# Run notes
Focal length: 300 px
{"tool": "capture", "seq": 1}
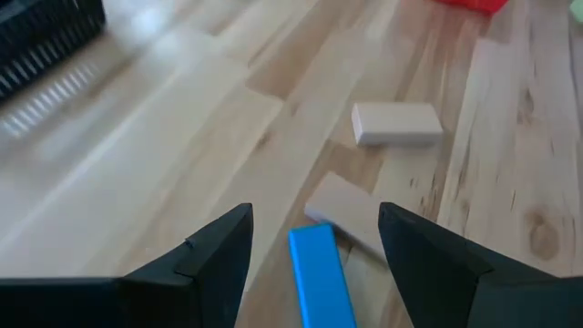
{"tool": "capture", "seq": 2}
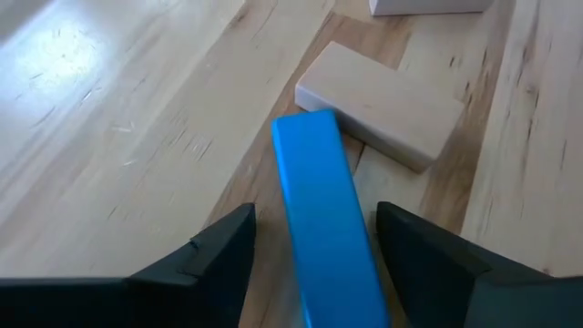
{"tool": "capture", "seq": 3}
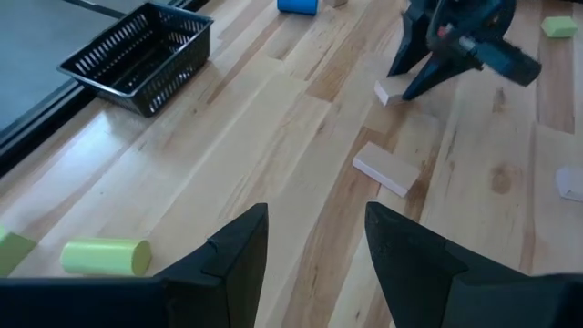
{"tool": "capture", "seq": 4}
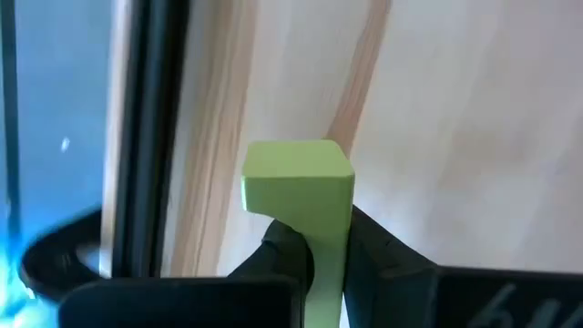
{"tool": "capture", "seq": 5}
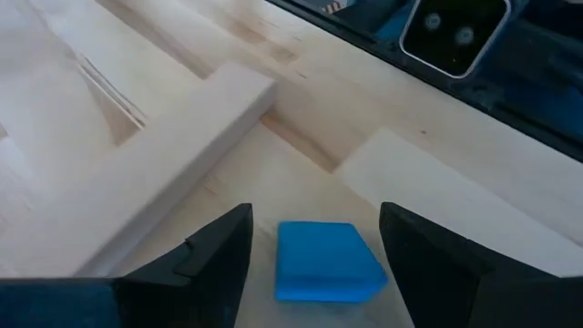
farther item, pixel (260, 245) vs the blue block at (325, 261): Pixel (260, 245).
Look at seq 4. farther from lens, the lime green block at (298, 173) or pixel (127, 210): Pixel (127, 210).
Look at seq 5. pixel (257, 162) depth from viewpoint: 13.6 centimetres.
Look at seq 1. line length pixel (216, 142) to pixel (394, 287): 15.0 centimetres.
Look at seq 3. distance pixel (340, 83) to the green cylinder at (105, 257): 31.7 centimetres.
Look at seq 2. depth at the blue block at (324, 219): 9.7 centimetres.
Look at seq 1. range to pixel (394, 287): 16.8 centimetres.
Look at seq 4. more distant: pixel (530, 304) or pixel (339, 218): Pixel (339, 218).
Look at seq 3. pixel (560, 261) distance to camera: 25.7 centimetres.
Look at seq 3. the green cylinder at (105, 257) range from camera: 24.0 centimetres.
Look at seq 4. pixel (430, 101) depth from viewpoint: 13.4 centimetres.
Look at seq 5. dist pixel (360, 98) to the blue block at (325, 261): 10.5 centimetres.
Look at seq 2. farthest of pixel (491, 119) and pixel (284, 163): Pixel (491, 119).
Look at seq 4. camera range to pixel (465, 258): 14.4 centimetres.
